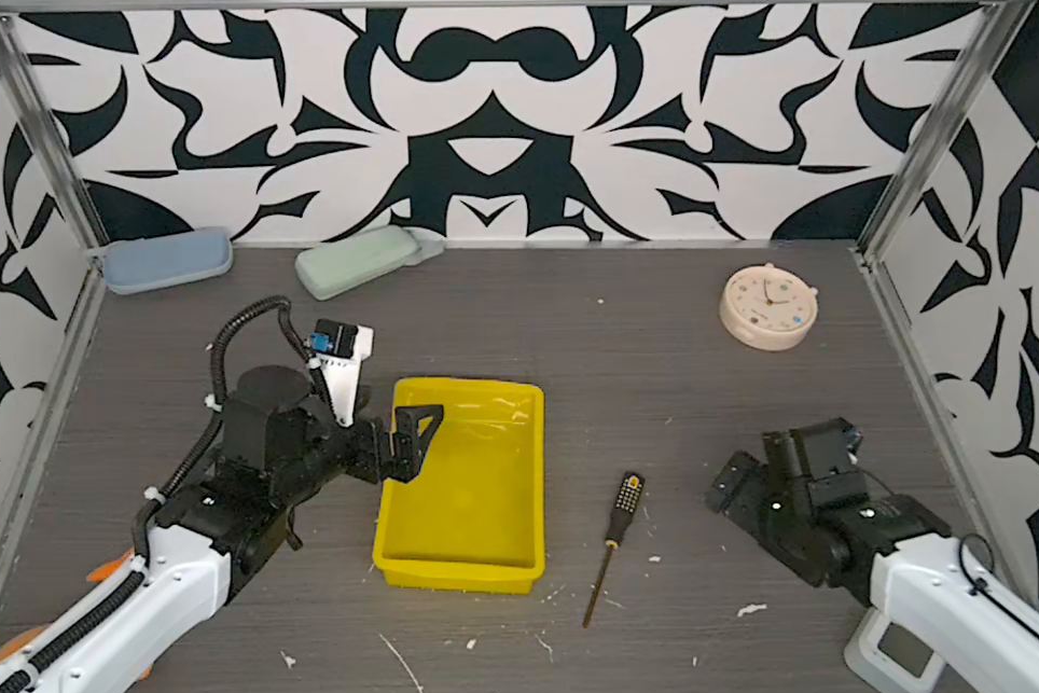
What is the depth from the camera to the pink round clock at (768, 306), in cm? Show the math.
True size ≈ 12.9 cm
Opposite edges: (723, 284), (812, 328)
Size in the image = √((812 - 723)² + (328 - 284)²) = 99 px
Focal length ≈ 820 px
Depth = focal length · true size / size in the image = 820 · 12.9 / 99 = 106.8 cm
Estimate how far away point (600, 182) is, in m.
1.194
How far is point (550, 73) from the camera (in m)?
1.070
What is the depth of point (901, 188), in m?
1.171
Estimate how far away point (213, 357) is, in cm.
59.8
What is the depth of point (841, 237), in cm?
127.3
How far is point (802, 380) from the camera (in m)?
1.112
